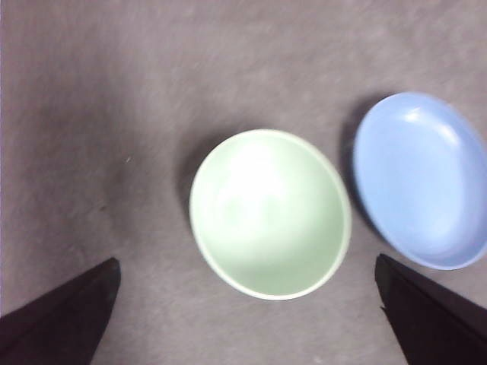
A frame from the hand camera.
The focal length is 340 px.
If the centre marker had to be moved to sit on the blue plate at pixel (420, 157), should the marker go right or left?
right
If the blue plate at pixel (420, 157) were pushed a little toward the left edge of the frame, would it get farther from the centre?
no
